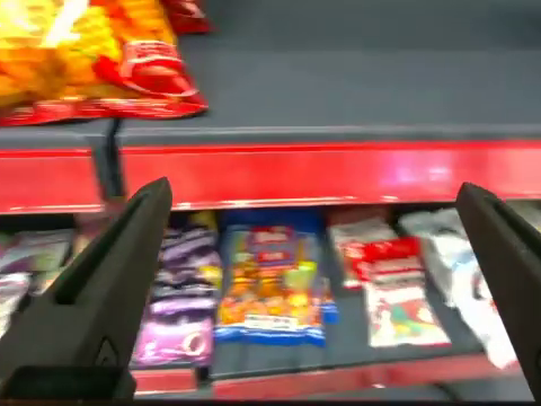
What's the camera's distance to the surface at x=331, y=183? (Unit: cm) Around 20.5 cm.
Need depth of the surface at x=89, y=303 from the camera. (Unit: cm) Around 7.8 cm.
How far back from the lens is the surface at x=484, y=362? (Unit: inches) Around 18.7 in.
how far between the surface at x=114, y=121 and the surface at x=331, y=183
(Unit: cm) Around 12.8 cm.
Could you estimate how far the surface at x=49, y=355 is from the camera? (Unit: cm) Around 6.7 cm.
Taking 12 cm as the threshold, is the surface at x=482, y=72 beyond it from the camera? Yes.
